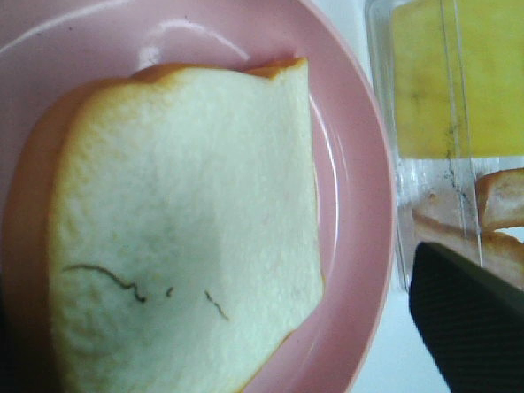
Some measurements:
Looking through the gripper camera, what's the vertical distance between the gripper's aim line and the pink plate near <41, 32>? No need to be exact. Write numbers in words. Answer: up by sixty-one millimetres
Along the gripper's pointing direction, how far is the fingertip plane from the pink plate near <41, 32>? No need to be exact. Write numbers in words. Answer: forty-two millimetres
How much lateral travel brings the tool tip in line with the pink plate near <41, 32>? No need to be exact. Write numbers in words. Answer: left by sixty-one millimetres
